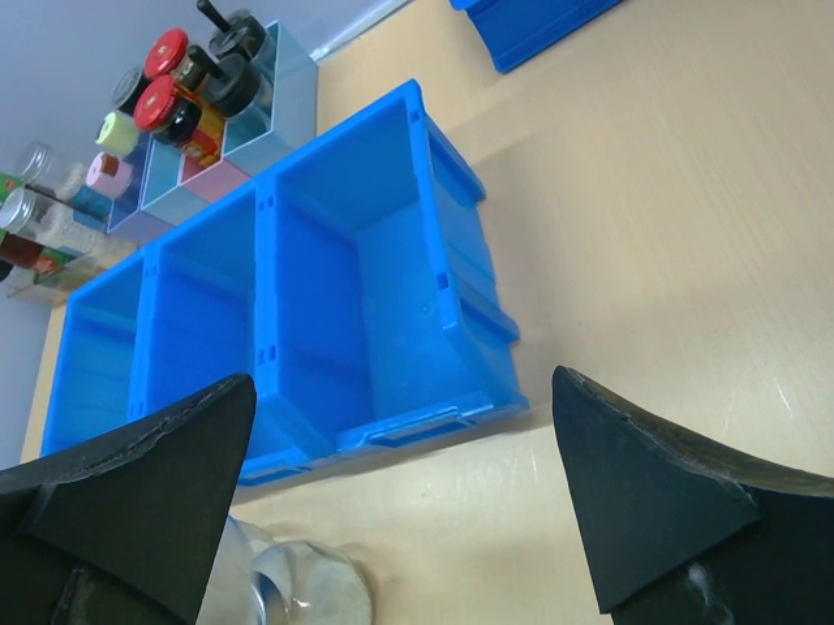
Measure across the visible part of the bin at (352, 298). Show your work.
True size ≈ 24.4 cm
Edges: (230, 195), (304, 473)
Apparent size = √((304 - 230)² + (473 - 195)²) = 288 px
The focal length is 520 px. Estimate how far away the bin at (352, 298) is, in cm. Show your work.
Distance from the camera = focal length · true size / apparent size = 520 · 24.4 / 288 = 44.1 cm
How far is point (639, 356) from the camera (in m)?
0.338
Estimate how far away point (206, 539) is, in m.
0.119
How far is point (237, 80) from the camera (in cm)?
51.0
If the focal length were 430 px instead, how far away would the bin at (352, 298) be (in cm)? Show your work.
Distance from the camera = focal length · true size / apparent size = 430 · 24.4 / 288 = 36.4 cm
